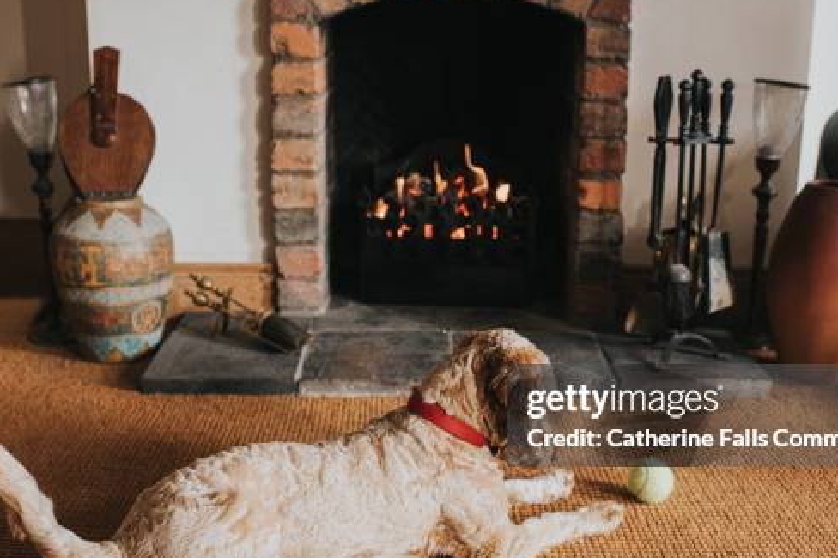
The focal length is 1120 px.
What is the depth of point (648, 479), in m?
2.35
